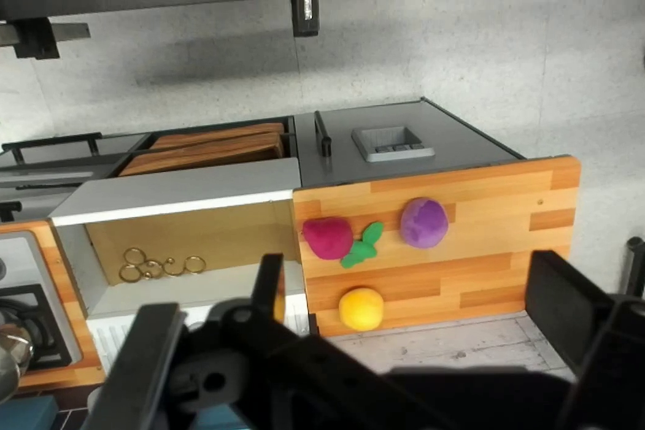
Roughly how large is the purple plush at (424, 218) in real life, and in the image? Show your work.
Actual span ≈ 6.8 cm
Edge pixels: (424, 198), (424, 248)
Apparent span = 248 - 198 = 50 px
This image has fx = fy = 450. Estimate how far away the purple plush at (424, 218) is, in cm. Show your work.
Distance from the camera = focal length × actual span / apparent span = 450 × 6.8 / 50 = 61.2 cm
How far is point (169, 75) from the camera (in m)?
1.059
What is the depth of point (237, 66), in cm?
106.8
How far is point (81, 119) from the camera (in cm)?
108.6
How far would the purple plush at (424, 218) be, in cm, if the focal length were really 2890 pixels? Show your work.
Distance from the camera = focal length × actual span / apparent span = 2890 × 6.8 / 50 = 393.0 cm
